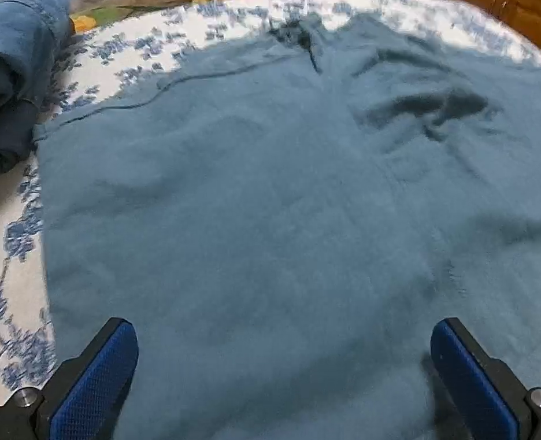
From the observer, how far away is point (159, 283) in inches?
4.87

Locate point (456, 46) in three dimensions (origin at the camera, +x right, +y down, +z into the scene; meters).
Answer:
(0.165, -0.157, 0.262)

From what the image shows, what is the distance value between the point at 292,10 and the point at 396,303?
0.927 ft

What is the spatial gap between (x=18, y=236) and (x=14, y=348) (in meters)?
0.057

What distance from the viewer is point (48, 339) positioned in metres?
0.112

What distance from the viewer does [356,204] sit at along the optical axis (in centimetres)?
14.4

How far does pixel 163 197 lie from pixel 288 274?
6.6 centimetres

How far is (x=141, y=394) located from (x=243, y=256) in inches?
2.38

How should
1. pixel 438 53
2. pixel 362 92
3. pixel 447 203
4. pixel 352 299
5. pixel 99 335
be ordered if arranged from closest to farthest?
pixel 99 335 → pixel 352 299 → pixel 447 203 → pixel 362 92 → pixel 438 53

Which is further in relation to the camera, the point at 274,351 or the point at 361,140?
the point at 361,140

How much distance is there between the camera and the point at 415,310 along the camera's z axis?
11.6 centimetres

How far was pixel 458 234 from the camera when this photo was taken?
0.440ft

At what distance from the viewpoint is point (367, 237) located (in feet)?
0.438

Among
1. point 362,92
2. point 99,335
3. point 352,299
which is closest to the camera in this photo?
point 99,335

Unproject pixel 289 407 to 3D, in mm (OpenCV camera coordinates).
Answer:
(5, 56, 96)

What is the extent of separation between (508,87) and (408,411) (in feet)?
0.834

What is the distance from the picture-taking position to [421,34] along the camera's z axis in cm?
26.9

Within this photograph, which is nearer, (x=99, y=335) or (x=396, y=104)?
(x=99, y=335)

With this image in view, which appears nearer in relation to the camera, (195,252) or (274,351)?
(274,351)

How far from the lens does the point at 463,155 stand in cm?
16.3

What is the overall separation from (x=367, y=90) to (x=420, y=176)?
0.222 ft

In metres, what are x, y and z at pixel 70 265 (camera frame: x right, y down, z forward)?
(-0.081, 0.018, 0.128)

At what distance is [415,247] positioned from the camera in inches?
5.13
